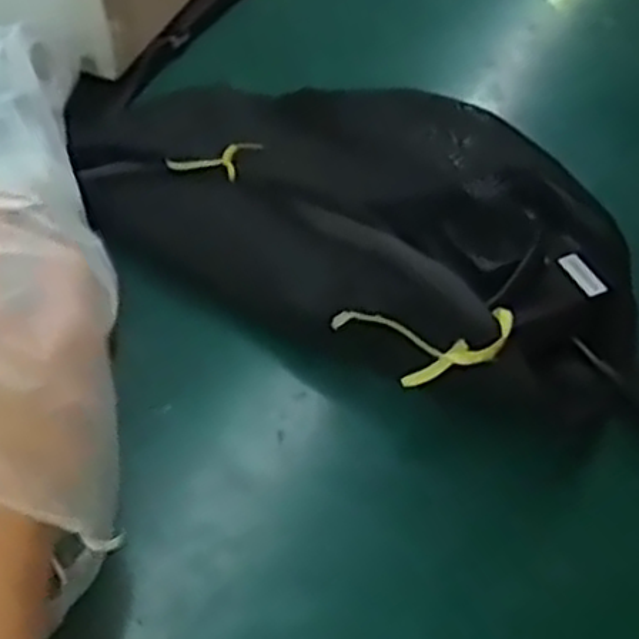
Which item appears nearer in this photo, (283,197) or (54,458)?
(54,458)

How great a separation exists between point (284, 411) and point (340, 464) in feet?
0.113

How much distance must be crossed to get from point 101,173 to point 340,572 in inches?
8.78

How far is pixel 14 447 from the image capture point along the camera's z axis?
1.003ft

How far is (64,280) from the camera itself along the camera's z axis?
0.347 metres

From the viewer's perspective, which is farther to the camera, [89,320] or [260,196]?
[260,196]

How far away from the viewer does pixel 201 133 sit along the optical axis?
0.482 meters

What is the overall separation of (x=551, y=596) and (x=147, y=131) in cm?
29.2

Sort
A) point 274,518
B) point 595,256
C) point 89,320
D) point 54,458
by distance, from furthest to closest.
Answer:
point 595,256
point 274,518
point 89,320
point 54,458

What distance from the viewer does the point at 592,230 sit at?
45.0 cm

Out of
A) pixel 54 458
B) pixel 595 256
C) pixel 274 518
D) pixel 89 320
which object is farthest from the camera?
pixel 595 256

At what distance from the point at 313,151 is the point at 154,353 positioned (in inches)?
5.39

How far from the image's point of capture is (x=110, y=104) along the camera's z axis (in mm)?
516

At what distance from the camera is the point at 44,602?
31.4 centimetres

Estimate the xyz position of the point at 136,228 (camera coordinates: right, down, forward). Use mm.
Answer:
(-89, -44, 463)

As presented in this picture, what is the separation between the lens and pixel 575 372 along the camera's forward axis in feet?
1.425

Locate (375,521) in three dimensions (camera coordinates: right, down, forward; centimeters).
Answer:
(2.3, 8.2, 39.3)

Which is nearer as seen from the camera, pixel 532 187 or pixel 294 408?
pixel 294 408

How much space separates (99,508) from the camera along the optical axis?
32.0 centimetres

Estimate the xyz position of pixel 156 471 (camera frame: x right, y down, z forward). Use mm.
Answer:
(-68, 63, 401)

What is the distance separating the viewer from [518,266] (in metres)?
0.427

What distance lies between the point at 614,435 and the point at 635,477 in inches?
0.79

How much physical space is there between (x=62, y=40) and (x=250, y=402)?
234mm
